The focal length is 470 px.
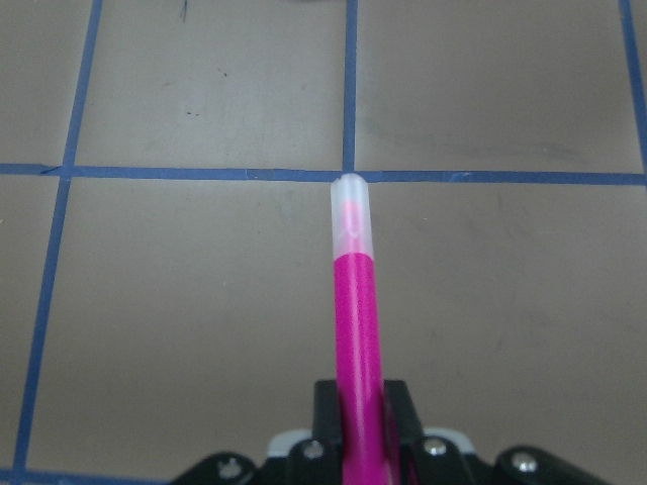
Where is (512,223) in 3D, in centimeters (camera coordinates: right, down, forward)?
(14.6, -1.5, 36.8)

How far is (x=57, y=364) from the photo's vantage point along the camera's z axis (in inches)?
14.26

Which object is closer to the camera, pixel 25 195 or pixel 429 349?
pixel 429 349

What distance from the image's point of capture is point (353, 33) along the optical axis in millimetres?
418

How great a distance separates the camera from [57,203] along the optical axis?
1.293ft

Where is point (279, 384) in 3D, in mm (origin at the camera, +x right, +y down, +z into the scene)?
(-34, 106, 349)

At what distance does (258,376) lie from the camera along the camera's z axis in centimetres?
35.2

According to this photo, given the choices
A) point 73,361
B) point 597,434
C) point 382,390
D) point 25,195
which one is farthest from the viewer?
point 25,195

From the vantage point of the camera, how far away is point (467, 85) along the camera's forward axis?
0.399m

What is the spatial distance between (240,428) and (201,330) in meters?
0.078

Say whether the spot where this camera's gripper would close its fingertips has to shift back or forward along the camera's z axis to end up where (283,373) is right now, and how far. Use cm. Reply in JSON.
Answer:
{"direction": "forward", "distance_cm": 19.1}

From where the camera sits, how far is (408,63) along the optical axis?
0.407 metres

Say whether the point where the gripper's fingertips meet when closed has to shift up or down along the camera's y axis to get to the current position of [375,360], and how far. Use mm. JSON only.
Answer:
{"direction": "up", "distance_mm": 19}

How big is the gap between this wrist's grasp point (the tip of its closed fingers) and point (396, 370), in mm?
195

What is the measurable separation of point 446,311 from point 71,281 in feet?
0.974

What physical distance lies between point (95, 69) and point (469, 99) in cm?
33.2

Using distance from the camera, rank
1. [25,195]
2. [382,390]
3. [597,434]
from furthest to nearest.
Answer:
[25,195]
[597,434]
[382,390]

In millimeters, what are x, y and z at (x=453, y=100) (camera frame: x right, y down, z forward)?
(108, -120, 396)

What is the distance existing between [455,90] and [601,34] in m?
0.137

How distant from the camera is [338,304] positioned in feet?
0.542

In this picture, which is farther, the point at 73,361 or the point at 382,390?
the point at 73,361

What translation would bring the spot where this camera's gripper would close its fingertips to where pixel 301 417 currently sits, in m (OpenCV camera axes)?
(-0.029, 0.070, 0.183)

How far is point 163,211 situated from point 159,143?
61 millimetres

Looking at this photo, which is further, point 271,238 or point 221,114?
point 221,114

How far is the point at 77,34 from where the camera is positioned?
434 mm

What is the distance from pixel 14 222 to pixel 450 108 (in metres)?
0.377

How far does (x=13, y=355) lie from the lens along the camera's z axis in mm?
366
